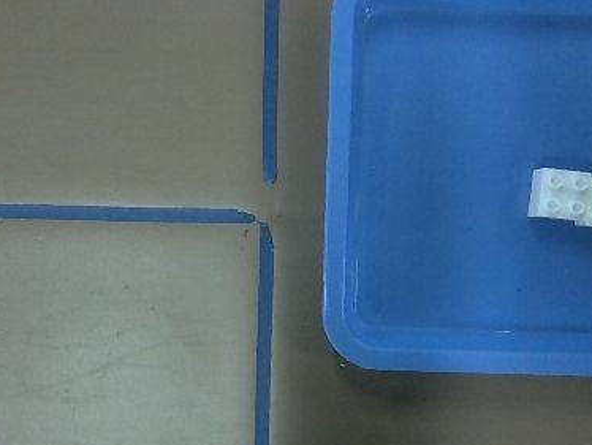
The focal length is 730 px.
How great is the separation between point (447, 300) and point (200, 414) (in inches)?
7.46

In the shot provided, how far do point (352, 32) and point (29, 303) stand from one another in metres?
0.285

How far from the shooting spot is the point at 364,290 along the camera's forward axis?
50.9 centimetres

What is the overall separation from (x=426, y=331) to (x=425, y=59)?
18.7cm

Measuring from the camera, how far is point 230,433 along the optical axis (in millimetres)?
505

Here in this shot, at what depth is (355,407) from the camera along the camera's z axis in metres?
0.508

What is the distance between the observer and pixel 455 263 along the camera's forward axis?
0.512 m

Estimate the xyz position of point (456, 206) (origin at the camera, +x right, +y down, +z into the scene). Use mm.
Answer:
(110, -11, 513)

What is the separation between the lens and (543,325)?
0.513m

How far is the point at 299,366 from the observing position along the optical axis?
1.665 ft

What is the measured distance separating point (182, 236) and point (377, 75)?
17.3 cm

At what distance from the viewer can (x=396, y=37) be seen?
0.513m

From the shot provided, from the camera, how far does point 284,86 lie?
51.1 centimetres

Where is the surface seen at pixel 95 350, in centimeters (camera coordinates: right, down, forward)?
(-14.0, 8.9, 50.3)

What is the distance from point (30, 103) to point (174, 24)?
11.3 cm

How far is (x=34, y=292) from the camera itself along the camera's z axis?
50.2 centimetres

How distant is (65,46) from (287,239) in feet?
0.662

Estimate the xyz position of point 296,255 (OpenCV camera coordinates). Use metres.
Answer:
(0.000, 0.023, 0.509)
